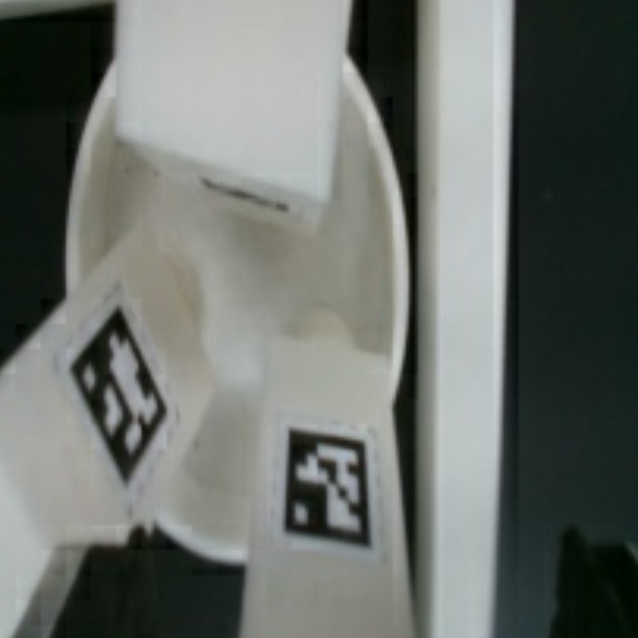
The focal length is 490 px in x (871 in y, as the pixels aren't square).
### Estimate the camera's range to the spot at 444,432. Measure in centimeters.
16cm.

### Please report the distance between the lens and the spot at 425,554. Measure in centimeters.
17cm.

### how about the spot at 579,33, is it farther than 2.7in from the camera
Yes.

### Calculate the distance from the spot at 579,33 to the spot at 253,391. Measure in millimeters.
131mm.

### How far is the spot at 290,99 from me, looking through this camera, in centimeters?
8cm.

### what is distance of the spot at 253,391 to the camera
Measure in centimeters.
18cm.

